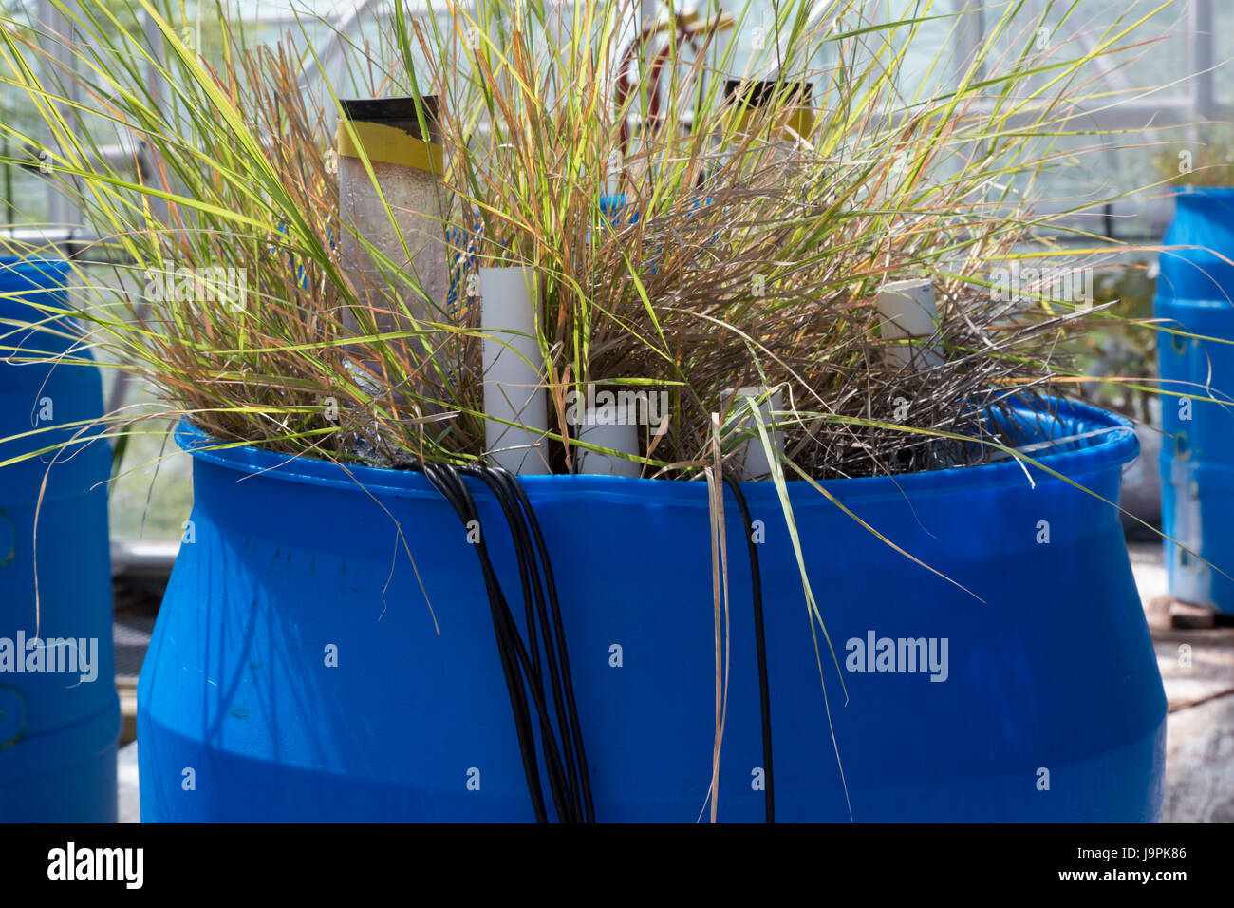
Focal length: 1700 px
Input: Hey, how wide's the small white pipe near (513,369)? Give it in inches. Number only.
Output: 1.3
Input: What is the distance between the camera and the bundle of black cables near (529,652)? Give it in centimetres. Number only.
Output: 94.1
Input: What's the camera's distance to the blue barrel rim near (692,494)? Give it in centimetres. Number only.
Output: 92.9
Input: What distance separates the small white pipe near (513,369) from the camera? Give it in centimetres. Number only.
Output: 101.6
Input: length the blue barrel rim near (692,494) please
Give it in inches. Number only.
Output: 21.0
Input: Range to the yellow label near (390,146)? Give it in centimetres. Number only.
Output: 105.5
